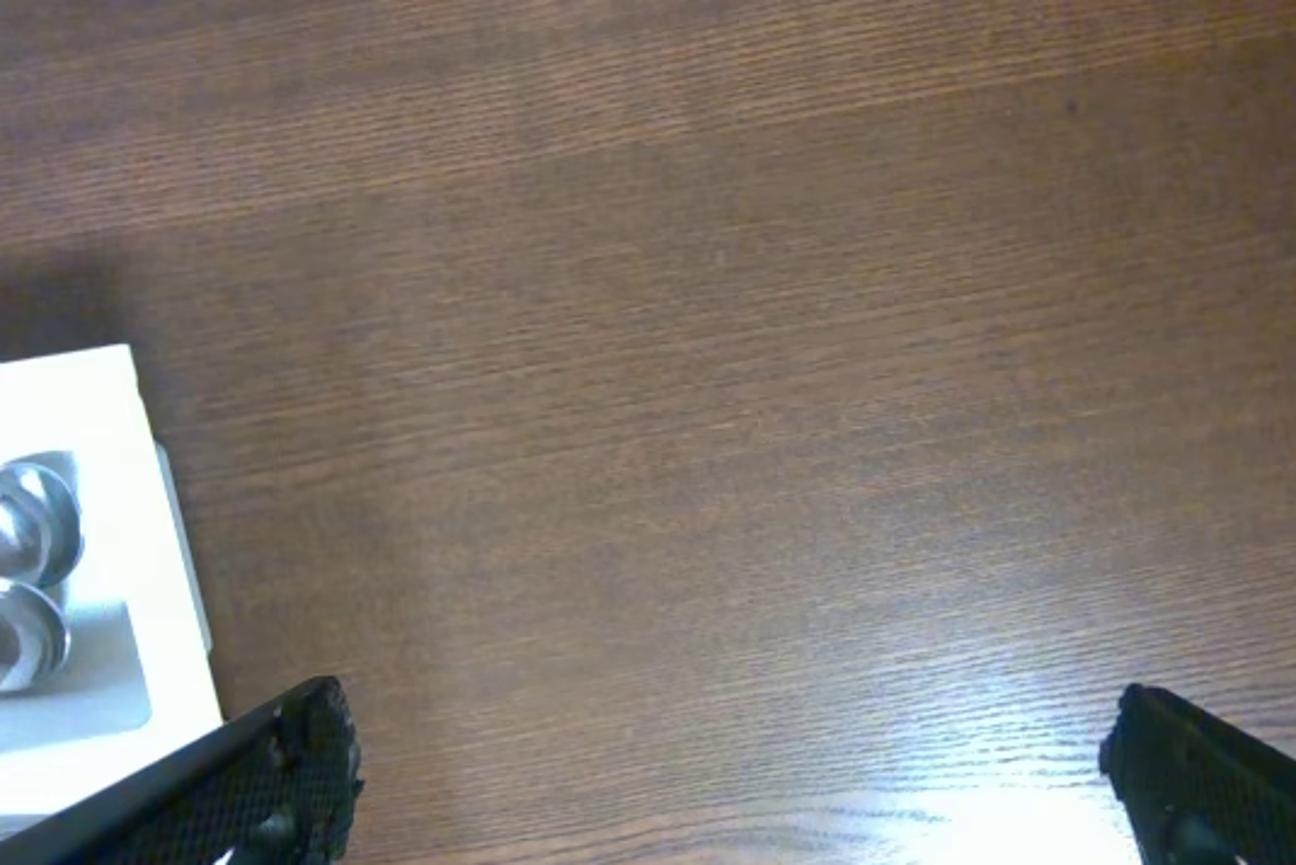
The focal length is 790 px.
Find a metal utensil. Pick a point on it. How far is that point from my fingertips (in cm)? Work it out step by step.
Where the fingertips would meet: pixel (730, 721), depth ≈ 9.5 cm
Metal utensil: pixel (15, 621), depth ≈ 24.8 cm
Forward = object depth - fingertip depth = 24.8 - 9.5 = 15.3 cm
Right of the fingertips ≈ -22.8 cm
Down from the fingertips ≈ 2.5 cm
Total distance = sqrt(forward^2 + right^2 + down^2) = sqrt(15.3^2 + (-22.8)^2 + 2.5^2) = 27.6 cm
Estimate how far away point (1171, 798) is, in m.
0.083
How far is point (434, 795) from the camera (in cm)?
29.4
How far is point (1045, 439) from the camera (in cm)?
29.8
